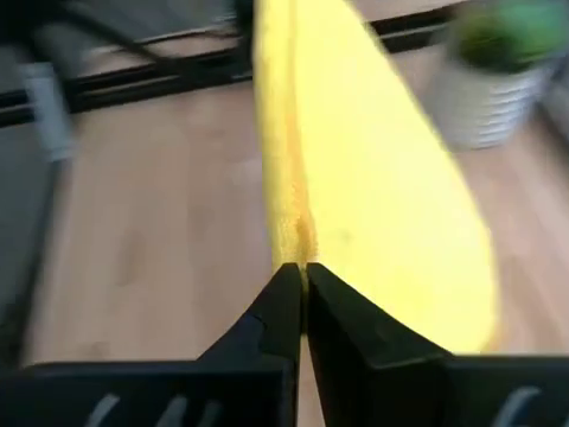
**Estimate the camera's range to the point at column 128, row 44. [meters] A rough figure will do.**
About 0.61 m.

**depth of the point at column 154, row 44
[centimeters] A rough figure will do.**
About 74 cm.

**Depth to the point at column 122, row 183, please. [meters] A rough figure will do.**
About 0.57 m.

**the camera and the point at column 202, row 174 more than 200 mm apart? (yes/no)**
Yes.

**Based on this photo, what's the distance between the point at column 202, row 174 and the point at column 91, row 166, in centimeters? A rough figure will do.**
About 18 cm.

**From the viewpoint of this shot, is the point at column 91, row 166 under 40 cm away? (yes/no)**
No.

